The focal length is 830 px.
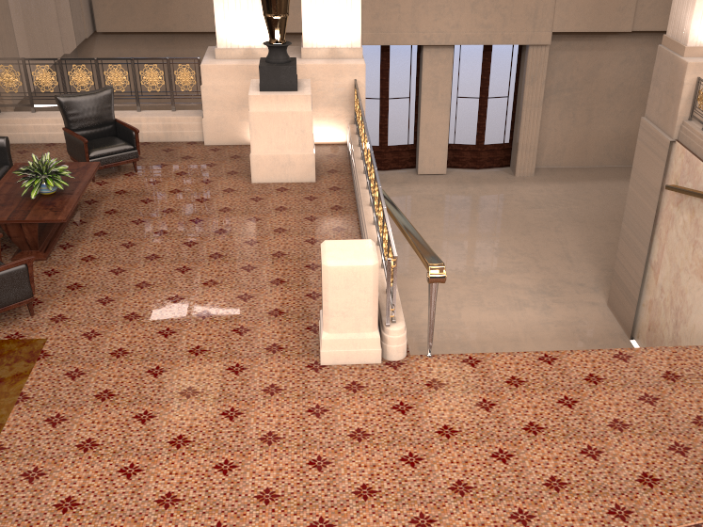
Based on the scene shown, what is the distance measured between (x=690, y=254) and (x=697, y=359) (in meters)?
4.58

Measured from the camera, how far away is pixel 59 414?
5.45 metres

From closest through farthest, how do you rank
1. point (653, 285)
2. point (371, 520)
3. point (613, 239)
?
point (371, 520) → point (653, 285) → point (613, 239)

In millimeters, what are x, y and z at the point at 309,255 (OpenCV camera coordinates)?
(-385, -68, 7615)

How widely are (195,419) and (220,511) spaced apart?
91cm

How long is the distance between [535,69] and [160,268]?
11.8 meters

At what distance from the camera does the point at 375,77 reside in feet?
57.0

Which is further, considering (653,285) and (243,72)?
(653,285)

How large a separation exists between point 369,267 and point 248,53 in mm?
5396

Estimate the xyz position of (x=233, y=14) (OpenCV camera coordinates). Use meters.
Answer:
(-1.37, -2.90, 10.06)

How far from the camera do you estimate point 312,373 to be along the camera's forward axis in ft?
19.3

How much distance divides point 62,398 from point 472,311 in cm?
808

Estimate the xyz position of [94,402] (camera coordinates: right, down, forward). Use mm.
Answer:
(-1728, 935, 5565)

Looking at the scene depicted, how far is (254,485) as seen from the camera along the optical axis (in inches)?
189

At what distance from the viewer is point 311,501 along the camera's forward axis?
4686 millimetres

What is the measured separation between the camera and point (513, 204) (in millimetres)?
16618

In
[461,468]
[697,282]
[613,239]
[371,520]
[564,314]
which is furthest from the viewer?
[613,239]

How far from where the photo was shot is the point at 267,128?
29.6 ft

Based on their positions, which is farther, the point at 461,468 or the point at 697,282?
the point at 697,282

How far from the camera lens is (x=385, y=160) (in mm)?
18133

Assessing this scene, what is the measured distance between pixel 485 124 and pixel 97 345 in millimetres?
13116

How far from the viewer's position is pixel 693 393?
564 centimetres

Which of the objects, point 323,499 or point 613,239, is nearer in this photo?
point 323,499
